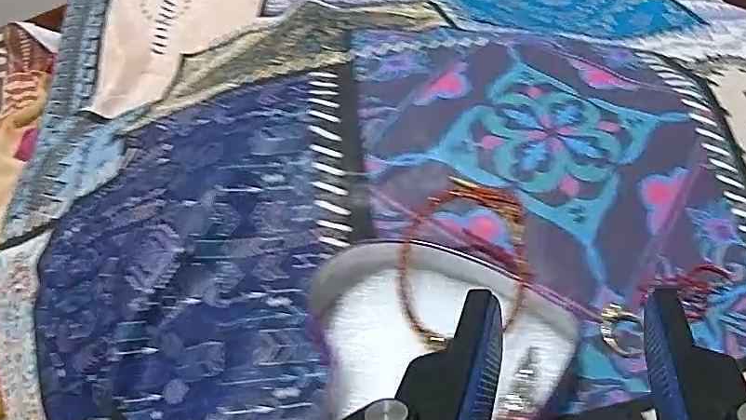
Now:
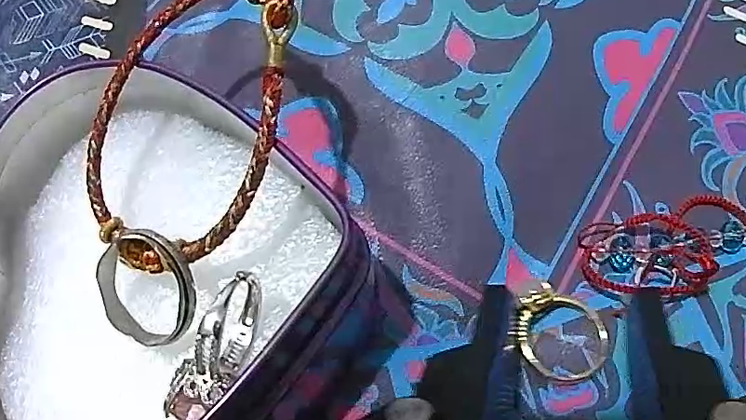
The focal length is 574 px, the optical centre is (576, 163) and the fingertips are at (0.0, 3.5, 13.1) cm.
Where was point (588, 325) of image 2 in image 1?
[643, 328]
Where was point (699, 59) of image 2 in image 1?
[697, 190]
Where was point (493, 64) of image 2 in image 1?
[588, 195]
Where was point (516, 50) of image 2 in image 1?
[600, 187]
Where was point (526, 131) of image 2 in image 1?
[608, 230]
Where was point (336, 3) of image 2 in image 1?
[496, 156]
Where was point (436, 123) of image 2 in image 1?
[560, 226]
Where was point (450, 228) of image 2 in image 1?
[572, 279]
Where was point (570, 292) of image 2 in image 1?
[634, 312]
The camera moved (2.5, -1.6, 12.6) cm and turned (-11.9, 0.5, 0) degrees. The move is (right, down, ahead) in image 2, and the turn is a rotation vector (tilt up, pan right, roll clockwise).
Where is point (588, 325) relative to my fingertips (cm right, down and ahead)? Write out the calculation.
Match in image 1: (643, 328)
Lens distortion: small
Without the rotation = (643, 328) rotated by (11.9, -0.5, 0) degrees = (636, 204)
Disparity in y = 204 − 325 = -121 px
Pixels from centre = 204 − 163 = 41 px
Depth = (focal length × move down − pixels from centre × move ahead) ÷ disparity = (574 × (-1.6) − 41 × 12.6) ÷ (-121) = (-918.4 − 516.6) ÷ (-121) = -1435 ÷ (-121) = 11.9 cm
Right of the camera = (x − centre x) × depth ÷ focal length = (588 − 576) × 11.9 ÷ 574 = 0.2 cm
Down from the camera = (y − centre y) × depth ÷ focal length = (325 − 163) × 11.9 ÷ 574 = 3.4 cm
From the fingertips = (right, down, depth) − fingertips = (0.2, 3.4, 11.9) − (0.0, 3.5, 13.1) = (0.2, -0.1, -1.2) cm
If I closed now, would that point be between the fingertips? yes
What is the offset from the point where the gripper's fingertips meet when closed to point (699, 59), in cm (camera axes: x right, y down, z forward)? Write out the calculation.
Match in image 1: (697, 190)
Lens distortion: too large to triangulate
Depth by eye ≈ 16.3 cm
Right of the camera ≈ 3.6 cm
Down from the camera ≈ -3.1 cm
From the fingertips = (right, down, depth) − fingertips = (3.6, -3.1, 16.3) − (0.0, 3.5, 13.1) = (3.6, -6.6, 3.2) cm
If I closed now, would that point be between the fingertips? no
